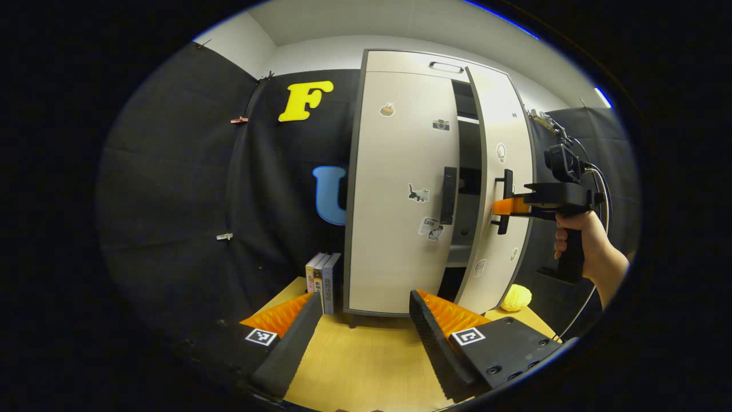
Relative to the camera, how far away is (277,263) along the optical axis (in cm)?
90.5

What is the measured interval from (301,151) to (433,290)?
0.879 meters

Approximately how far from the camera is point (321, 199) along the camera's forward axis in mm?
867

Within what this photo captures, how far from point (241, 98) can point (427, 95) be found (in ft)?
3.330

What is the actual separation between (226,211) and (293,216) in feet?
1.268

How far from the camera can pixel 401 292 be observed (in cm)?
46.5

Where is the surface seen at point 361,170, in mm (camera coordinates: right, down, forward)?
(-10, -107, 438)

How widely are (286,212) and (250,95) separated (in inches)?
34.33

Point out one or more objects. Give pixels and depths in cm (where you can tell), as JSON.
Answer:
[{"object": "shoe cabinet", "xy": [400, 171], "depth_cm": 42.8}, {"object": "wooden table", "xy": [366, 366]}]

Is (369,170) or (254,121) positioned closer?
(369,170)

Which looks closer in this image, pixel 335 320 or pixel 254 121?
pixel 335 320

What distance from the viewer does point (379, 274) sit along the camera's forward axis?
0.467 meters

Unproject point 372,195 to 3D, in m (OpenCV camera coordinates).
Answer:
(0.018, -0.035, 0.443)

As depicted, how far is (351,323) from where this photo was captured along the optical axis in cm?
54.0

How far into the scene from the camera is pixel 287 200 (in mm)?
865

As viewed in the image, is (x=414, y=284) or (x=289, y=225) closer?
(x=414, y=284)

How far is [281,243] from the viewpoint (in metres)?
0.894

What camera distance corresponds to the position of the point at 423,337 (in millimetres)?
89
